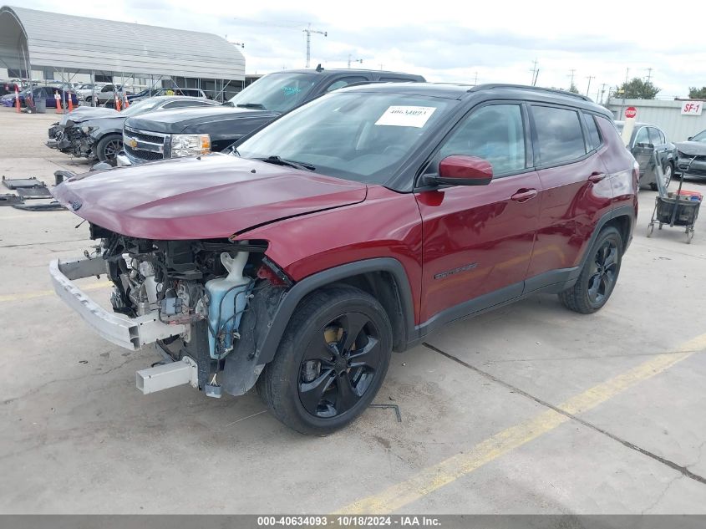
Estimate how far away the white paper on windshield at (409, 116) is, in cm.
370.7
